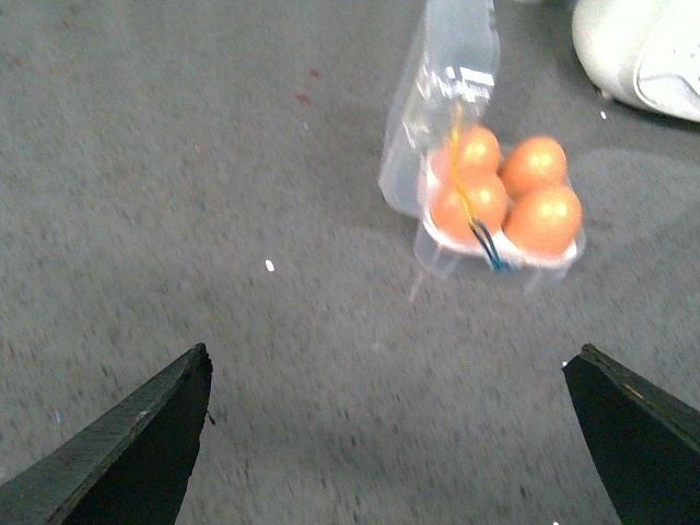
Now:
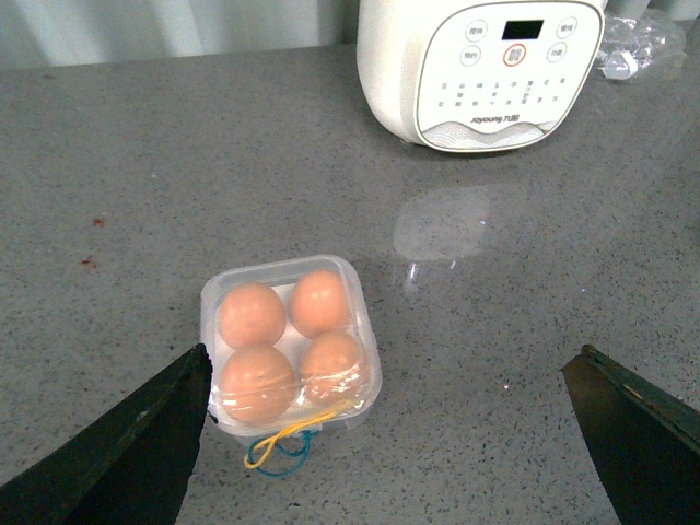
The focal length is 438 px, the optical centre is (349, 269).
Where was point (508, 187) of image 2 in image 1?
out of view
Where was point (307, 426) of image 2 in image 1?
[508, 256]
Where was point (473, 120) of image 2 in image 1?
[697, 79]
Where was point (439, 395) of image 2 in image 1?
[615, 296]
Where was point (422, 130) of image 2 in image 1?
[640, 77]
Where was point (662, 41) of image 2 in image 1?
out of view
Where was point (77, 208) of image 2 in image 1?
[297, 59]
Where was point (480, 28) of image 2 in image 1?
out of view
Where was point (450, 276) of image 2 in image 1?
[636, 210]
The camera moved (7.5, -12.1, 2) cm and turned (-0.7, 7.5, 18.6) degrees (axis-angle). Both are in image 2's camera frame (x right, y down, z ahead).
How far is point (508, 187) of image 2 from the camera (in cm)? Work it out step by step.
Same point in image 1: out of view, so can't triangulate
Estimated depth: about 42.3 cm
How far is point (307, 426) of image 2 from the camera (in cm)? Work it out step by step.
Same point in image 1: (508, 256)
Lens distortion: small
Without the rotation = (508, 256) rotated by (0.7, -7.5, -18.6) degrees = (434, 212)
Shift in y = 212 - 426 = -214 px
Pixels from centre = 212 - 269 = -57 px
Depth = (focal length * move down - pixels from centre * move ahead) / shift = (438 * (-12.1) - (-57) * 2) / (-214) = (-5299.8 - (-114)) / (-214) = -5185.8 / (-214) = 24.2 cm
